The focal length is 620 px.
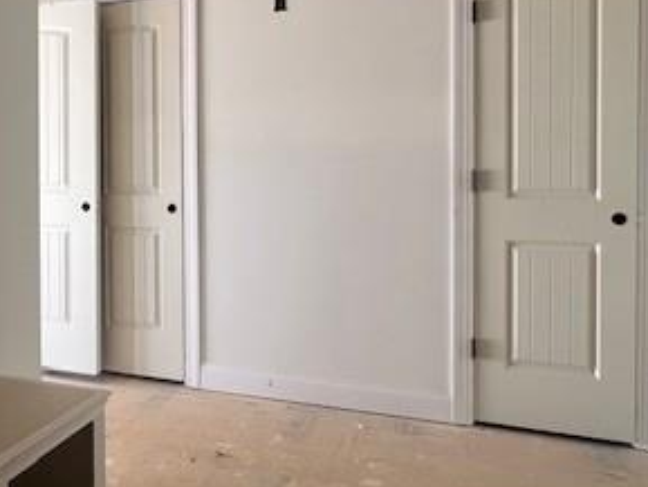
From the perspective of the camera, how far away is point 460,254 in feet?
8.73

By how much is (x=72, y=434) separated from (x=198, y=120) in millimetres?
1704

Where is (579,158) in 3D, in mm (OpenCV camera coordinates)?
(961, -348, 2554)

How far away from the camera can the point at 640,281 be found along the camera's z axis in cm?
256

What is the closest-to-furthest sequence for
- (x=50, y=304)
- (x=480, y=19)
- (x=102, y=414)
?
1. (x=102, y=414)
2. (x=480, y=19)
3. (x=50, y=304)

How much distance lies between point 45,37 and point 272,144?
1.32m

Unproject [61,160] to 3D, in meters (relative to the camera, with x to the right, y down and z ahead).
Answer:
(-1.37, -0.43, 3.00)

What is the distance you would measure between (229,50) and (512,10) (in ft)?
3.98

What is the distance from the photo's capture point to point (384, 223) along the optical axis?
2.74m

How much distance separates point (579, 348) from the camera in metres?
2.64

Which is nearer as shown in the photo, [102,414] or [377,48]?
[102,414]

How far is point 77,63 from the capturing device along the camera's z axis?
2878 millimetres

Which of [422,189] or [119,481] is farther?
[422,189]

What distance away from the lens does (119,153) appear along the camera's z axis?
3.04 m

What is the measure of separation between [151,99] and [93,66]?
0.33 metres

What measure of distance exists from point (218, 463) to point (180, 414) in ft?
1.63

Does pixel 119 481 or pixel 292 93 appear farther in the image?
pixel 292 93

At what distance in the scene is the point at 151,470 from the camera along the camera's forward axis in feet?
7.30

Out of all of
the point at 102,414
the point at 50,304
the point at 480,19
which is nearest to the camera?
the point at 102,414

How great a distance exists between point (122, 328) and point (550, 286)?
201cm

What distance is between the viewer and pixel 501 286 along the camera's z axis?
269 cm

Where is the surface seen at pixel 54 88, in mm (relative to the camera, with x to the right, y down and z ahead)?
(-1389, -798, 2945)

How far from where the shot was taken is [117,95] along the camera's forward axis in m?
2.99
